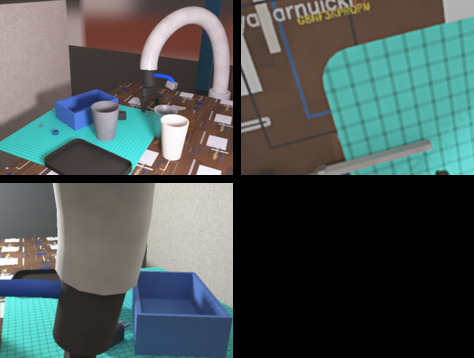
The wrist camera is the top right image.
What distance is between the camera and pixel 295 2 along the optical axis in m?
0.10

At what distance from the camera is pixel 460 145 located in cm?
12.8

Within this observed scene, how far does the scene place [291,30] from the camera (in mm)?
104

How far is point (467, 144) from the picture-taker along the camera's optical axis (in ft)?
0.42

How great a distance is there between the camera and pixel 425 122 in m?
0.12

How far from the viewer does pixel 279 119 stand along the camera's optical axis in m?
0.11

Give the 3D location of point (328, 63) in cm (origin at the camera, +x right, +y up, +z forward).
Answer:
(-1.5, 1.2, 10.8)

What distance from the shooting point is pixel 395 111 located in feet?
0.39

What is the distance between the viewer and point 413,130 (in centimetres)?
12.2

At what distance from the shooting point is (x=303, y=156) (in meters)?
0.12
